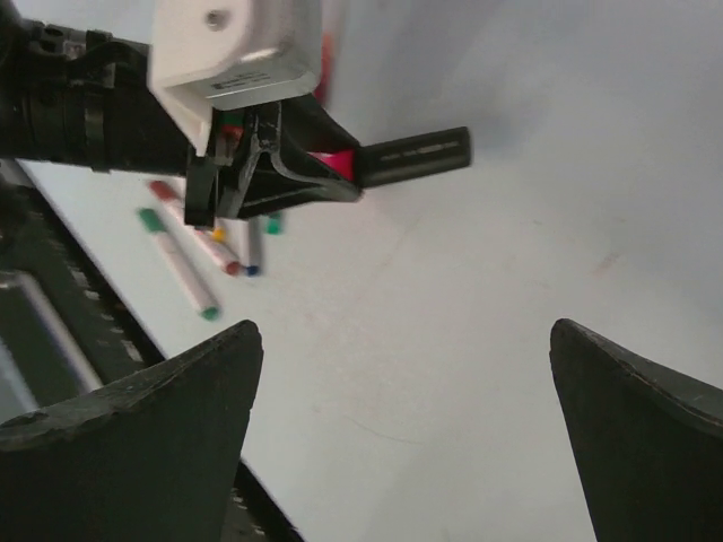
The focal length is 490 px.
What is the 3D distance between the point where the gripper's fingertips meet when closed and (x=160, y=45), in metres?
0.112

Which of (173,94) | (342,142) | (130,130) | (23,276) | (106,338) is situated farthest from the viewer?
(23,276)

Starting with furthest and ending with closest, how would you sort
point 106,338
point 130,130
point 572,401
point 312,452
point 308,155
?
point 106,338 > point 312,452 > point 308,155 > point 130,130 > point 572,401

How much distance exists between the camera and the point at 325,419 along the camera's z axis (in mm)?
336

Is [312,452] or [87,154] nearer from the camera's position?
[87,154]

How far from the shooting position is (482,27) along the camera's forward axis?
0.311 meters

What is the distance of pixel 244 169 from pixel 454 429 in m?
0.193

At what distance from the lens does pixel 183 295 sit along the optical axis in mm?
409

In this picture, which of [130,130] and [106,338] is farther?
[106,338]

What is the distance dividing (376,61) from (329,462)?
28.2 cm

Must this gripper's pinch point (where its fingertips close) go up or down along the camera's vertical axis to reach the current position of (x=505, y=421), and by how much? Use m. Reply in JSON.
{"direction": "down", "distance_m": 0.071}

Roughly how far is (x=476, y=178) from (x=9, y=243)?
0.482 m

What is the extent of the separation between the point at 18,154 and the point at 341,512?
0.268m

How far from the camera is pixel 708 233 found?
0.240m

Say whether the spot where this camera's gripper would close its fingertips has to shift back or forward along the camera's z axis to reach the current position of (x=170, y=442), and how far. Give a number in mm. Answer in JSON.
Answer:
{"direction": "back", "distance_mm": 52}

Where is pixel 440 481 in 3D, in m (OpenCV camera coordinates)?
(0.049, 0.129, 0.295)

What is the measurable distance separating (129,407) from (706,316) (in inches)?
10.47

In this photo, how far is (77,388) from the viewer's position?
1.466 feet

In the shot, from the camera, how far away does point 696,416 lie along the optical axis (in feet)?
0.232

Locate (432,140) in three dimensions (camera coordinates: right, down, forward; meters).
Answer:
(0.041, -0.075, 0.277)

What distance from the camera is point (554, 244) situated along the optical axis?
277 millimetres

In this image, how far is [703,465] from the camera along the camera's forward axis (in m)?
0.067

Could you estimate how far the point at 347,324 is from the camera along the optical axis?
336mm

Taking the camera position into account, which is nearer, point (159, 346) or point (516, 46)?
point (516, 46)

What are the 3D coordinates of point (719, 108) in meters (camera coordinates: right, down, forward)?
(0.193, -0.088, 0.243)

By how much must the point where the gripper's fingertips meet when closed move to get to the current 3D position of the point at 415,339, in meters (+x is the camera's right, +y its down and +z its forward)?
(0.022, 0.026, 0.163)

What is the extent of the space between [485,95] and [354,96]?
0.319 feet
